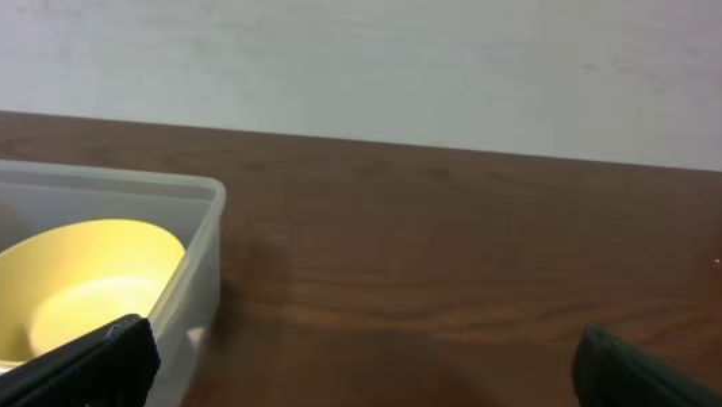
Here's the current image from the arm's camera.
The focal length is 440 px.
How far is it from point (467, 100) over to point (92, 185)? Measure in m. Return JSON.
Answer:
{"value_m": 0.451}
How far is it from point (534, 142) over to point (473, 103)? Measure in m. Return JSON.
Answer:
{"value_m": 0.107}
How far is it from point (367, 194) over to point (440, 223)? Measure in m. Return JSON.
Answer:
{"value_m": 0.090}
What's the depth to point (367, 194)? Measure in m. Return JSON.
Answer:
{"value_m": 0.493}
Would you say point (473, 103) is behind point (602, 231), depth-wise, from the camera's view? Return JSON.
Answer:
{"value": true}
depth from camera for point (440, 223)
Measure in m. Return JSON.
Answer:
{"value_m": 0.452}
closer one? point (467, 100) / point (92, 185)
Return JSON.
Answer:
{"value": "point (92, 185)"}
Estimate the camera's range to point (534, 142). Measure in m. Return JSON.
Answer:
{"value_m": 0.612}
